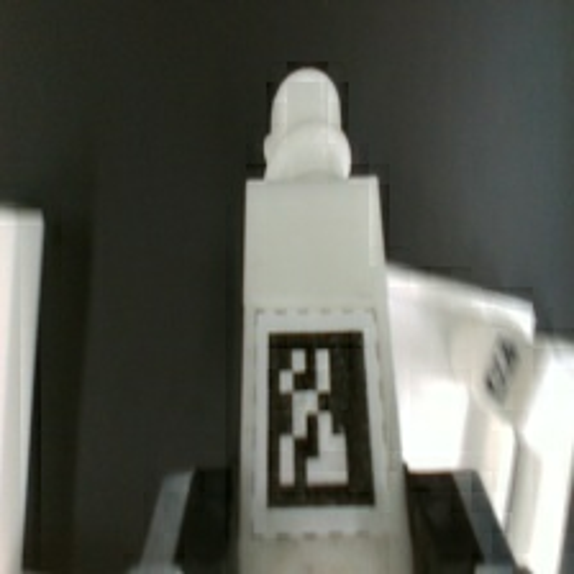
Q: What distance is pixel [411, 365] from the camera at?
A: 28.8 cm.
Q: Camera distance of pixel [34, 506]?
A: Roughly 27.2 cm.
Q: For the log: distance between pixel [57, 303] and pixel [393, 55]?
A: Somewhere around 24.6 cm.
